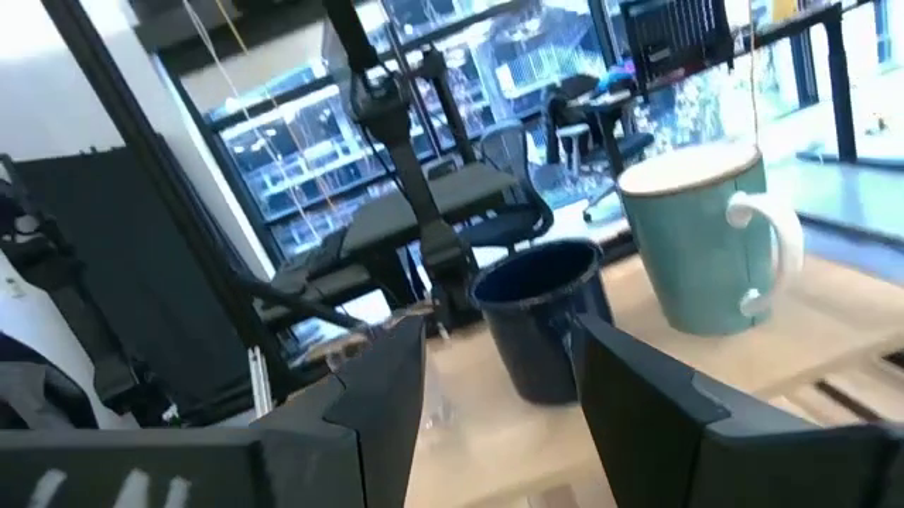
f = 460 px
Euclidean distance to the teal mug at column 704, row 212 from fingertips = 23.6 cm
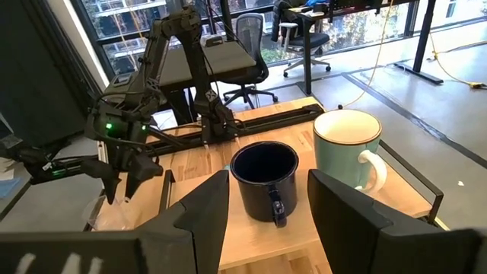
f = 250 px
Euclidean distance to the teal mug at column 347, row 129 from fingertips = 27.9 cm
